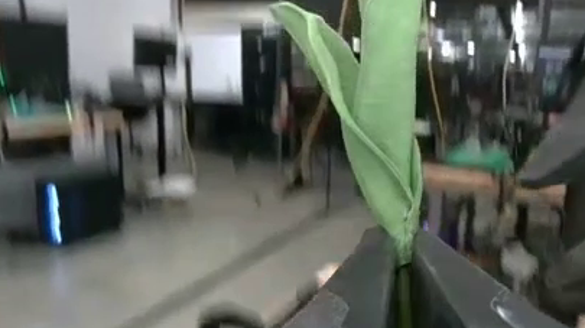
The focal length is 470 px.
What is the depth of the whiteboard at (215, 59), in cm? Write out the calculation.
True size ≈ 78.9 cm
Endpoints: (214, 30), (217, 101)
Size in the image = √((217 − 214)² + (101 − 30)²) = 71 px
Distance = focal length × true size / size in the image = 470 × 78.9 / 71 = 522.3 cm
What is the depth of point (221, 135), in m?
5.462
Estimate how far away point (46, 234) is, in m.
3.013
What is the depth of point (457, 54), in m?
4.523
